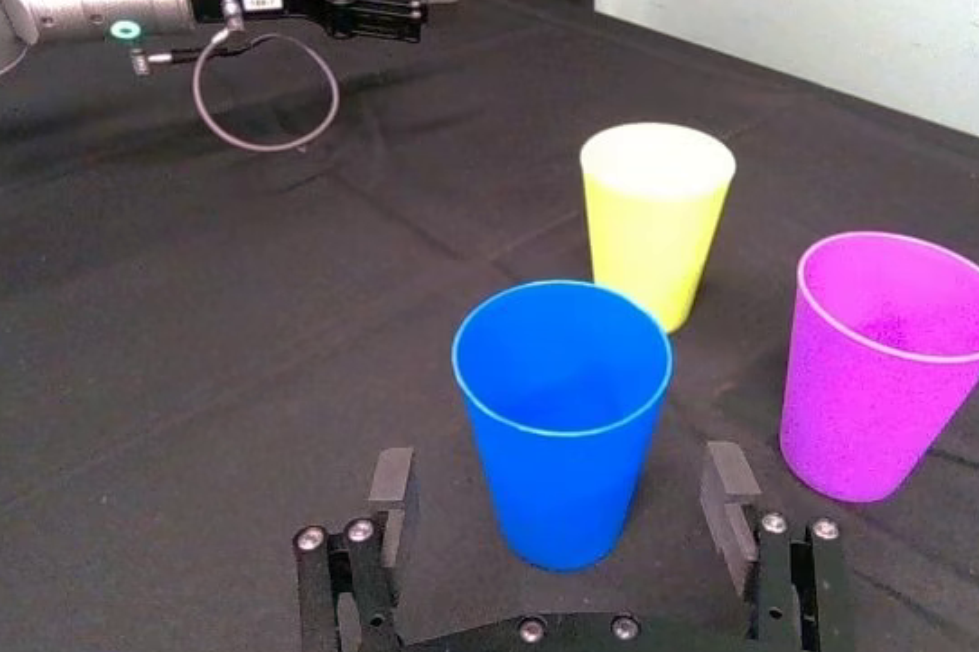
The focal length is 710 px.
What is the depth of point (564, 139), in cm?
49.1
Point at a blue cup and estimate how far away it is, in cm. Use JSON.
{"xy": [562, 365], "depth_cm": 24.9}
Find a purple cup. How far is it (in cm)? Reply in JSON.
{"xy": [902, 322], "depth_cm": 25.9}
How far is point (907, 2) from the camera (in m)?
0.730
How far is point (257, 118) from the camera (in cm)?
53.3
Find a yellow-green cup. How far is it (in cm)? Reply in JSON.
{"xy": [658, 177], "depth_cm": 31.1}
